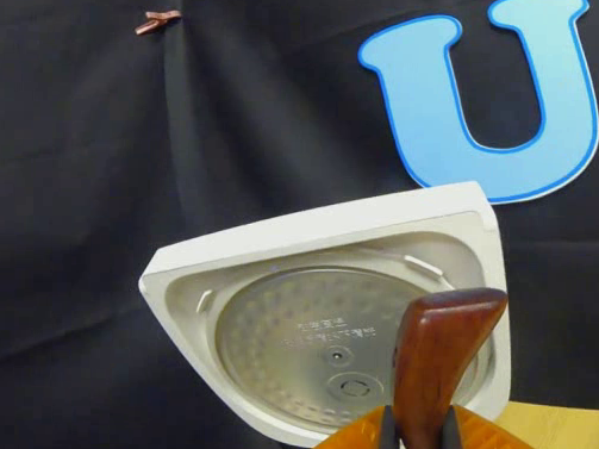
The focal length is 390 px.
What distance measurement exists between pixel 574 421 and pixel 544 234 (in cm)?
31.5

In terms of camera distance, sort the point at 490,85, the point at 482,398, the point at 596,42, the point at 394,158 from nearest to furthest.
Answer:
the point at 482,398 → the point at 596,42 → the point at 490,85 → the point at 394,158

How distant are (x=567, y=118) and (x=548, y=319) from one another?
0.35 meters

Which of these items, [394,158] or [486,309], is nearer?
[486,309]

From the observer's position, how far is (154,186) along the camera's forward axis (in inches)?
37.43

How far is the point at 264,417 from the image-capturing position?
28.4 centimetres

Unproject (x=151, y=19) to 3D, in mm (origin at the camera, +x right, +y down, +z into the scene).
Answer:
(-454, -609, 848)

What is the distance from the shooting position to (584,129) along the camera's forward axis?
0.37m

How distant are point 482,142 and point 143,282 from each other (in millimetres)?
461

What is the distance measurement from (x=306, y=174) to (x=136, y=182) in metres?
0.56

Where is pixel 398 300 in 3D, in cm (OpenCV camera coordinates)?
(5.8, 5.2, 22.1)

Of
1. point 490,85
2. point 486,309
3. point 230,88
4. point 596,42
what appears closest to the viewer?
point 486,309

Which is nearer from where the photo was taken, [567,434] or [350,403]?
[350,403]

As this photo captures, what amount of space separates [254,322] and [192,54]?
774 mm

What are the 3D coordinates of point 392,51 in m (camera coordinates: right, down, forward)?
(0.123, -0.298, 0.517)

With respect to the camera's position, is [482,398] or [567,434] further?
[567,434]

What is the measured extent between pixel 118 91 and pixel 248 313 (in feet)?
3.06

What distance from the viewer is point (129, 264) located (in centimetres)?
93.6

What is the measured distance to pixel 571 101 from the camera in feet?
1.21

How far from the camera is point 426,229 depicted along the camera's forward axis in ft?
0.63

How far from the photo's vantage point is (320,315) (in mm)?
241

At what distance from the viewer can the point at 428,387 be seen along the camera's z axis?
0.348 ft

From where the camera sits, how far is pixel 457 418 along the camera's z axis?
0.11m
